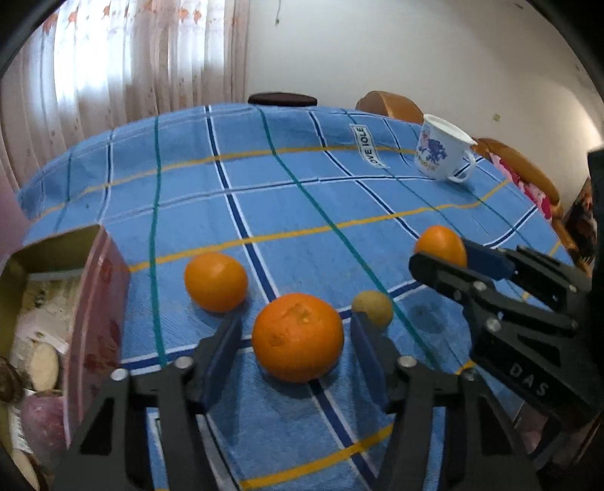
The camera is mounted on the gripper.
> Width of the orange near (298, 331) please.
Approx. 4.4 cm
